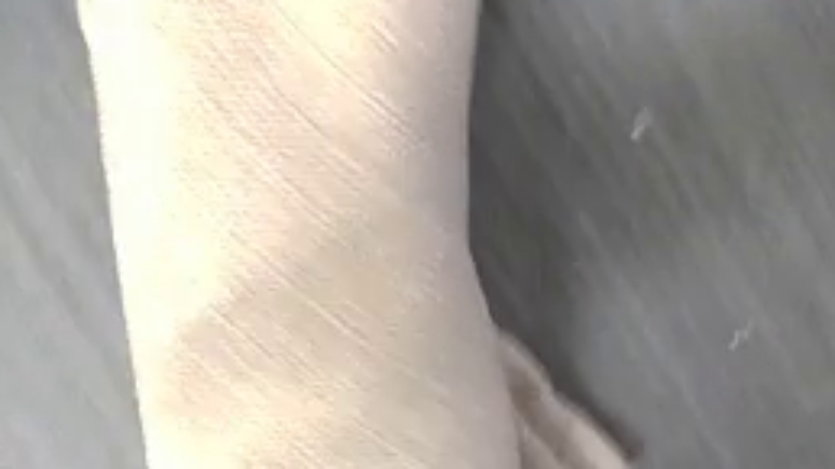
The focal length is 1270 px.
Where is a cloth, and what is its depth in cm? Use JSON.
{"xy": [354, 444], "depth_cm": 17.4}
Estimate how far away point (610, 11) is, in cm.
18.0
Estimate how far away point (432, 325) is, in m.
0.176
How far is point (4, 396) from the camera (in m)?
0.232
